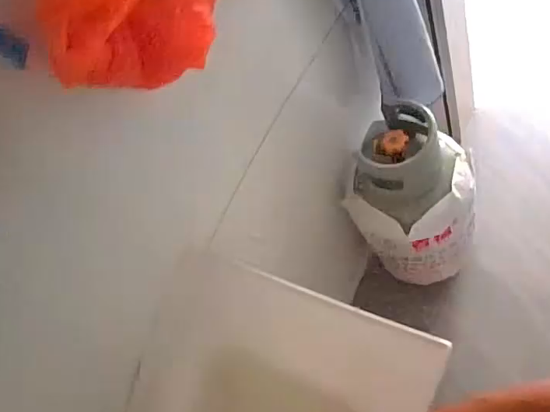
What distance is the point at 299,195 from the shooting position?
1.013 meters

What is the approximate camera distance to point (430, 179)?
1.013 meters

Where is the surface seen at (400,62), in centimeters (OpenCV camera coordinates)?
(27.5, -33.7, 105.0)

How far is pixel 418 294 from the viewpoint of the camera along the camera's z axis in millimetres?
1529

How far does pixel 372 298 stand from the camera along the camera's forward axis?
1508 millimetres

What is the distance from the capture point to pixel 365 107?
1.153 meters

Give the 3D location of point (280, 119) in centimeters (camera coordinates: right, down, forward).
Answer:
(0.6, -17.3, 95.6)

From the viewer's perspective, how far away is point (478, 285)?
4.939 feet

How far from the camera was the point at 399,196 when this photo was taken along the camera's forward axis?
1019 mm

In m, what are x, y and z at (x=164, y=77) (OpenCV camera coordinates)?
(-0.134, -0.146, 0.532)

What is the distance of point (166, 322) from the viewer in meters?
0.783

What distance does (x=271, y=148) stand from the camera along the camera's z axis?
37.42 inches
